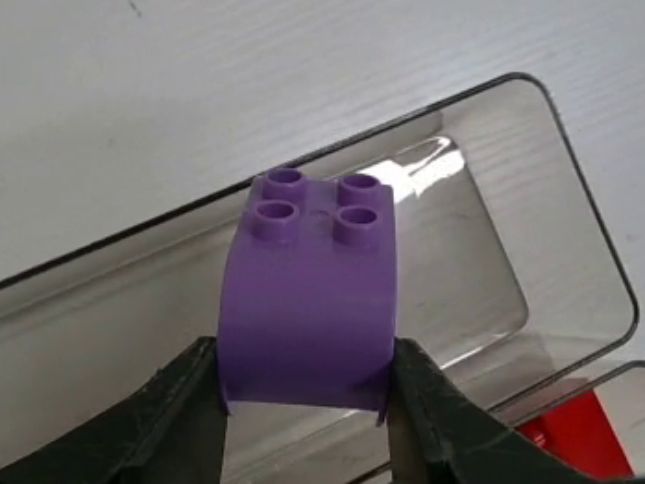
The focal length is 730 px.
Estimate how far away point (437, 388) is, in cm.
11.0
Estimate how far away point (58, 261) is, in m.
0.22
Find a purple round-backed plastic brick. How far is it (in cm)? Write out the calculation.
Location: (309, 296)
Endpoints: (225, 282), (394, 294)
Apparent size = √((394 − 225)² + (294 − 282)²) = 169 px
Real size ≈ 3.1 cm
Depth = focal length × real size ÷ apparent size = 730 × 3.1 ÷ 169 = 13.4 cm
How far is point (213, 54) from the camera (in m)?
0.23
